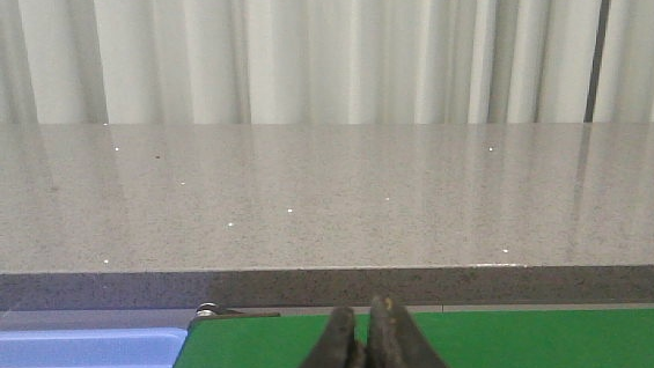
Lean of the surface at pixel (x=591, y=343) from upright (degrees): 88
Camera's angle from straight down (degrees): 72
